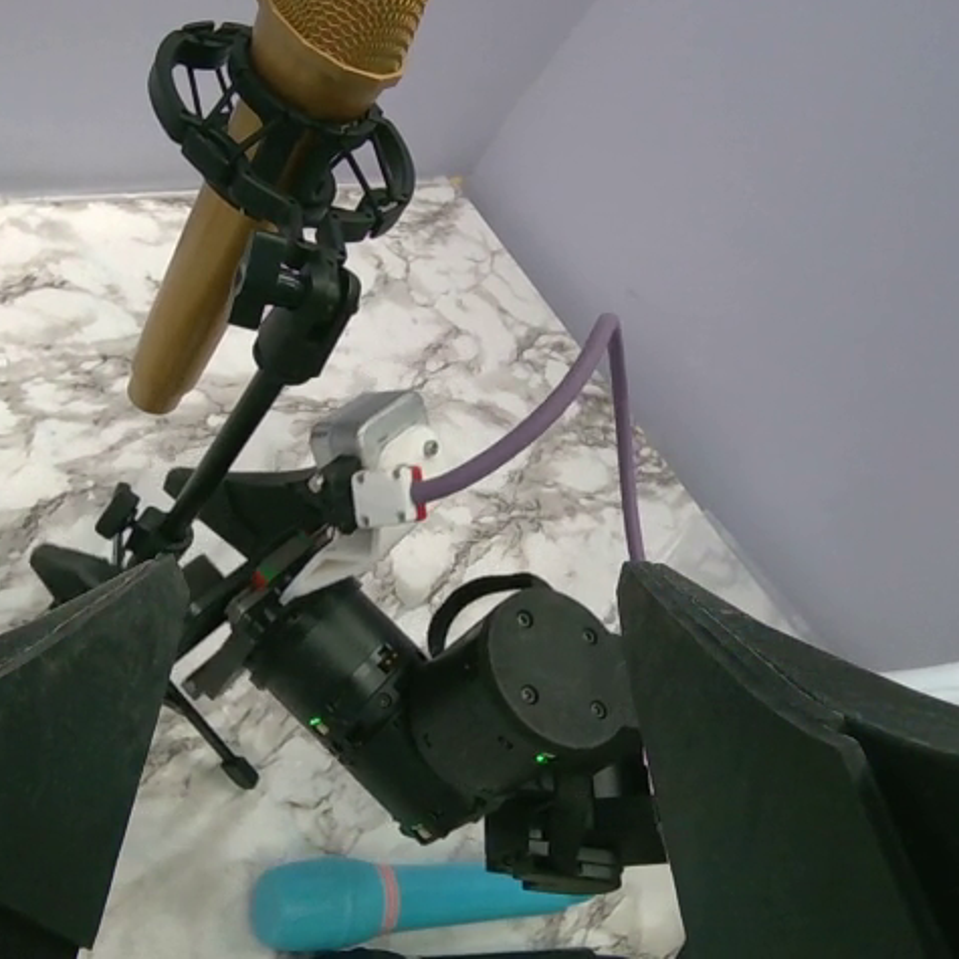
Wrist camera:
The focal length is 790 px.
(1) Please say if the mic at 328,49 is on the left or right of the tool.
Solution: left
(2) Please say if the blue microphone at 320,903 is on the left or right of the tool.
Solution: left
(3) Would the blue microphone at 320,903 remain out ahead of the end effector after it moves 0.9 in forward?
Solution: no
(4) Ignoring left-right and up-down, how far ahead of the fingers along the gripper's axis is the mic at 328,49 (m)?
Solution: 0.164
